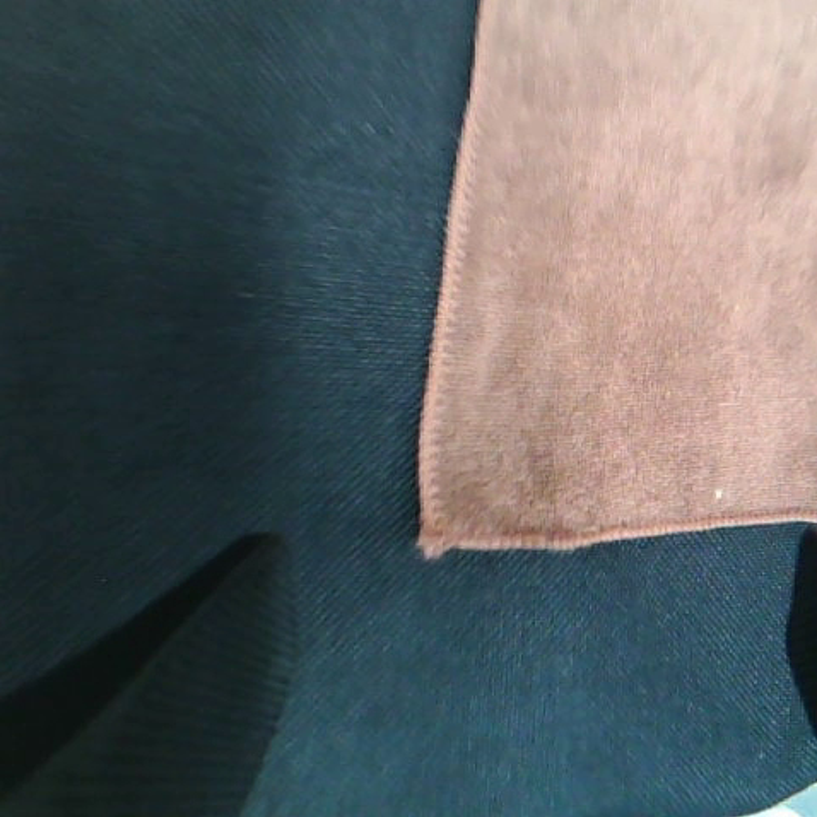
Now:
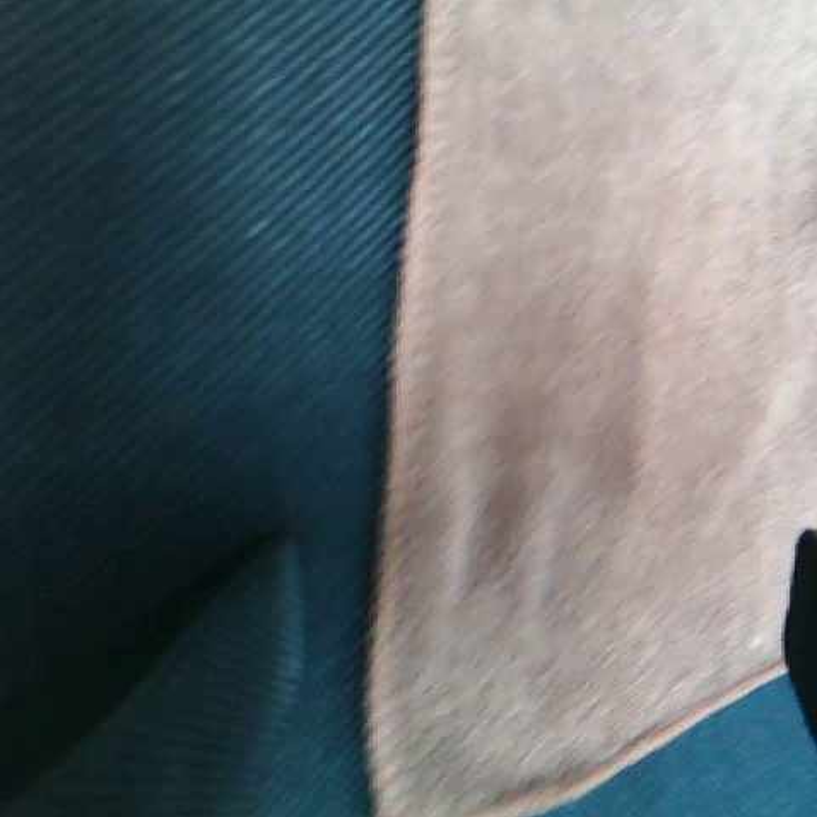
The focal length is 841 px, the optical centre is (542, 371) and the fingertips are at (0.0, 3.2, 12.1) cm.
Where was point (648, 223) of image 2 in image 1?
[633, 161]
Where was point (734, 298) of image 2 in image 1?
[702, 226]
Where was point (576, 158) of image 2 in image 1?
[580, 109]
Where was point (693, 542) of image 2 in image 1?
[664, 401]
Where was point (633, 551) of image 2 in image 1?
[615, 397]
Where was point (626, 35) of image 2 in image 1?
[618, 34]
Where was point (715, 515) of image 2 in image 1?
[683, 384]
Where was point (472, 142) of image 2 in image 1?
[506, 91]
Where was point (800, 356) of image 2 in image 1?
[759, 280]
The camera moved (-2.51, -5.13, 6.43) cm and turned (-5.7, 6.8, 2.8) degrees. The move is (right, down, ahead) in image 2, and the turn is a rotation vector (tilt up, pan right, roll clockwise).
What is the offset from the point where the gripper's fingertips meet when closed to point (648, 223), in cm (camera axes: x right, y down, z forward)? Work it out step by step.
Match in image 1: (633, 161)
Lens distortion: small
Corrected for the turn = (633, 161) rotated by (5.7, -6.8, -2.8) degrees = (521, 69)
Parallax in y = 69 − 223 = -154 px
Pixels from centre = 69 − 371 = -302 px
Depth = (focal length × move down − pixels from centre × move ahead) ÷ parallax = (841 × (-5.13) − (-302) × 6.43) ÷ (-154) = (-4314.33 − (-1941.86)) ÷ (-154) = -2372.47 ÷ (-154) = 15.4 cm
Right of the camera = (x − centre x) × depth ÷ focal length = (648 − 542) × 15.4 ÷ 841 = 1.9 cm
Down from the camera = (y − centre y) × depth ÷ focal length = (223 − 371) × 15.4 ÷ 841 = -2.7 cm
From the fingertips = (right, down, depth) − fingertips = (1.9, -2.7, 15.4) − (0.0, 3.2, 12.1) = (1.9, -5.9, 3.3) cm
Would the fingertips close on that exact spot? no
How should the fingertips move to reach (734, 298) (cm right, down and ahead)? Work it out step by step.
Match in image 1: (702, 226)
Lens distortion: small
Corrected for the turn = (702, 226) rotated by (5.7, -6.8, -2.8) degrees = (593, 136)
Parallax in y = 136 − 298 = -162 px
Pixels from centre = 136 − 371 = -235 px
Depth = (focal length × move down − pixels from centre × move ahead) ÷ parallax = (841 × (-5.13) − (-235) × 6.43) ÷ (-162) = (-4314.33 − (-1511.05)) ÷ (-162) = -2803.28 ÷ (-162) = 17.3 cm
Right of the camera = (x − centre x) × depth ÷ focal length = (734 − 542) × 17.3 ÷ 841 = 3.9 cm
Down from the camera = (y − centre y) × depth ÷ focal length = (298 − 371) × 17.3 ÷ 841 = -1.5 cm
From the fingertips = (right, down, depth) − fingertips = (3.9, -1.5, 17.3) − (0.0, 3.2, 12.1) = (3.9, -4.7, 5.2) cm
Would the fingertips close on that exact spot? no
